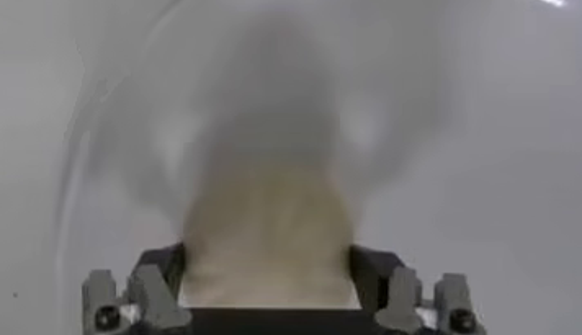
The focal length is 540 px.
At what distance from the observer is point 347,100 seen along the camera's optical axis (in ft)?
0.855

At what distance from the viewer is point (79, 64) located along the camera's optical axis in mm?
247

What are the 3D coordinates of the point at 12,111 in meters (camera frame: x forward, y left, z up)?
(0.245, 0.134, 0.027)

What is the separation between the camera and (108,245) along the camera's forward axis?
24.9cm

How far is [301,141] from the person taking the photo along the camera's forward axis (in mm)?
259

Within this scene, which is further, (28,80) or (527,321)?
(527,321)

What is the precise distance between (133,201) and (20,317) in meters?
0.079

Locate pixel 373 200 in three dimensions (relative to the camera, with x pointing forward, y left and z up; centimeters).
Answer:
(26.8, -3.9, -1.5)

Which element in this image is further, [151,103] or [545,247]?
[545,247]

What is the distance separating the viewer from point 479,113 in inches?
10.65

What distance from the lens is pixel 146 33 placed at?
249 mm

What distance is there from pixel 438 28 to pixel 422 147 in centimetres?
5.8

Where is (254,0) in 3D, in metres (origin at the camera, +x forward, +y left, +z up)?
(0.241, 0.017, 0.077)

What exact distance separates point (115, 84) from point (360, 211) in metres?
0.133

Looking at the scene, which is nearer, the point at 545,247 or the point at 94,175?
the point at 94,175

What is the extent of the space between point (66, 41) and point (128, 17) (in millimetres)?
32

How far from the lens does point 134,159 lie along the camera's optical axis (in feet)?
0.807

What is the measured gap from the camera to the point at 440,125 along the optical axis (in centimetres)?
26.8

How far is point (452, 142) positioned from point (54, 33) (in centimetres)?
20.1

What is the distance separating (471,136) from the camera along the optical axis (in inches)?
10.68
